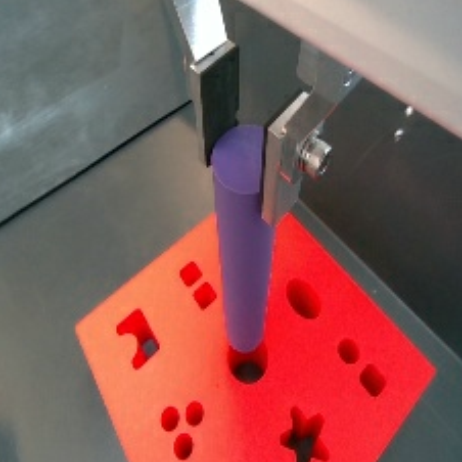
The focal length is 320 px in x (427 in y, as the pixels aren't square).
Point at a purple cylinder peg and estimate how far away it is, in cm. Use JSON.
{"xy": [244, 238], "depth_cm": 16.0}
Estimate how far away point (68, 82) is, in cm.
45.4
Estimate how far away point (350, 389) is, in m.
0.260
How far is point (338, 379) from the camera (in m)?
0.264
